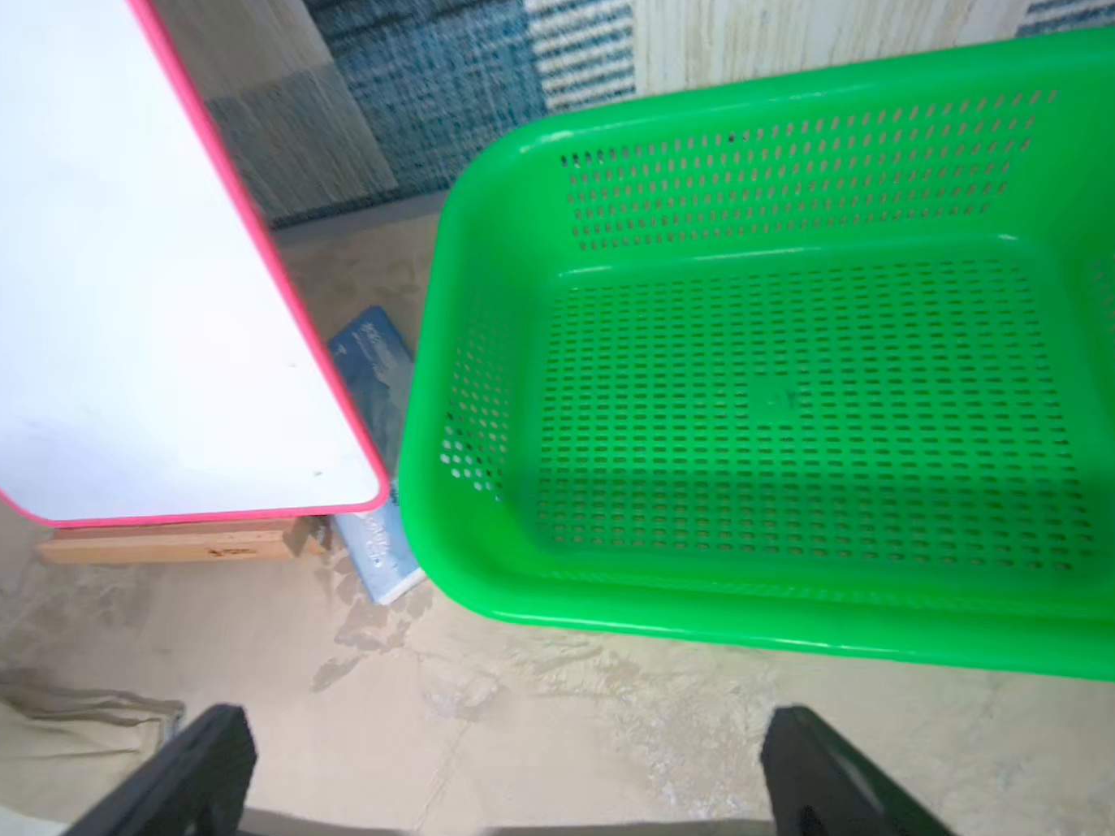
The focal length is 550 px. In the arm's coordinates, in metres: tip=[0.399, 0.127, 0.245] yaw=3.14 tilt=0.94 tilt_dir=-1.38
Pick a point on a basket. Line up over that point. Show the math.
Basket: pixel (789, 420)
Where the gripper would land: (617, 724)
Gap right in the image ≈ 0.114 m
Gap up in the image ≈ 0.151 m
Image right, in the arm's axes = (cos(yaw), sin(yaw)) = (cos(3.14), sin(3.14)) = (-1.000, 0.002)
Image up, in the arm's axes = (-sin(yaw), cos(yaw)) = (-0.002, -1.000)
Move = gap right × image right + gap up × image up = 0.114 × (-1.000, 0.002) + 0.151 × (-0.002, -1.000) = (-0.114, -0.151) m
Goal = tip + move = (0.399, 0.127) + (-0.114, -0.151) = (0.285, -0.024) m
Length of the move = √((-0.114)² + (-0.151)²) = 0.189 m
Lined up already (within 0.02 m)? 0.189 ≥ 0.02, so no
